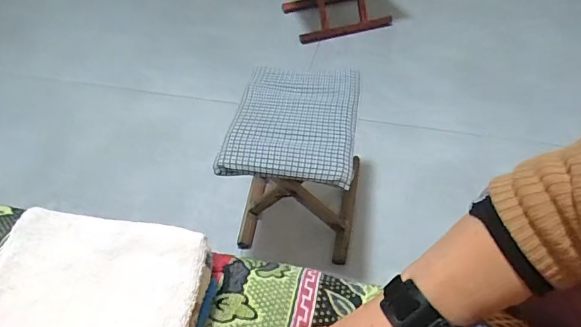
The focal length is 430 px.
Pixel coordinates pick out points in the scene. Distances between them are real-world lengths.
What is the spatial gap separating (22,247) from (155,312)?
0.463ft

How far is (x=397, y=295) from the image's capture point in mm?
358

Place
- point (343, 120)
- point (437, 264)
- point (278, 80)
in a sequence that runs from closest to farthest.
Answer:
1. point (437, 264)
2. point (343, 120)
3. point (278, 80)

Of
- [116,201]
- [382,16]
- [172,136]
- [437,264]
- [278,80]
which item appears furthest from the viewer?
[382,16]

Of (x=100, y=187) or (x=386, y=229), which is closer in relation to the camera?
(x=386, y=229)

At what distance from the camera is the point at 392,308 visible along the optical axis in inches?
13.88

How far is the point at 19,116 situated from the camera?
4.456 feet

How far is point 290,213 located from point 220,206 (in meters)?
0.191

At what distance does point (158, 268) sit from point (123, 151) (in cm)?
89.4

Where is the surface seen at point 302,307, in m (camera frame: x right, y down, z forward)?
(0.011, 0.137, 0.407)

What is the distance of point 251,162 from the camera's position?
2.377 ft

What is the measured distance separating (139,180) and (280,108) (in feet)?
1.714

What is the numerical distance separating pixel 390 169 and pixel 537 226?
783 mm

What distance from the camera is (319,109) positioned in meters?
0.796

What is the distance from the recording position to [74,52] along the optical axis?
1816 mm

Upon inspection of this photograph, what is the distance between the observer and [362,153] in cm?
109.3

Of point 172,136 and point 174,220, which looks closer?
point 174,220

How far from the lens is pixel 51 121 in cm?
129.3

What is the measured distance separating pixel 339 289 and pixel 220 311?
0.120 m

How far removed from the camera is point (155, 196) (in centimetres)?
110.9

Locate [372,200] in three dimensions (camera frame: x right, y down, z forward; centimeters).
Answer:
(19.9, 9.0, 103.2)

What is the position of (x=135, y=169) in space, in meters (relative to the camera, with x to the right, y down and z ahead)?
(-0.422, 0.015, 1.162)

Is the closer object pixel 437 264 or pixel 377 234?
pixel 437 264
